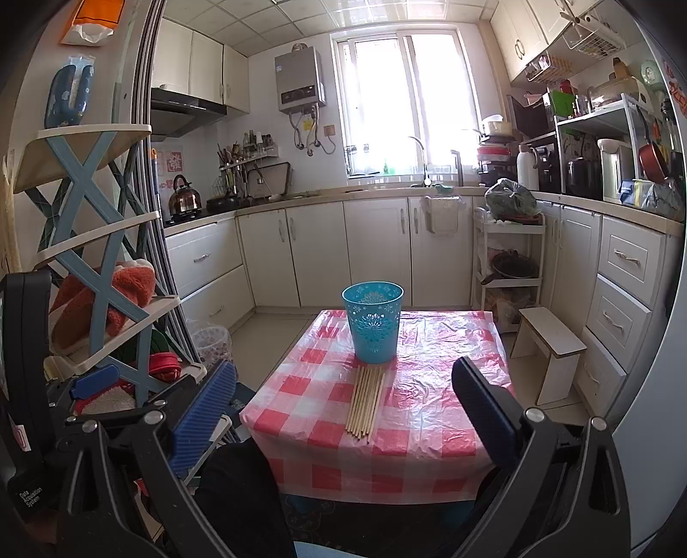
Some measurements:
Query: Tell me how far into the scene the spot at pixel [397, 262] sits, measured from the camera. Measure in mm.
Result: 1493
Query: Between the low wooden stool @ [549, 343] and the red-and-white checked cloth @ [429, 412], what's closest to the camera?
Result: red-and-white checked cloth
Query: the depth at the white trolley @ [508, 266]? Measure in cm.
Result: 119.2
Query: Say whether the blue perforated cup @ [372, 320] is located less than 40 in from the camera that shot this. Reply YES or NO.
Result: YES
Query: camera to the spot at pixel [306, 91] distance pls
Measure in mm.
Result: 1535
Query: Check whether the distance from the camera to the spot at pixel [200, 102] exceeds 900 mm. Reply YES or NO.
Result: YES
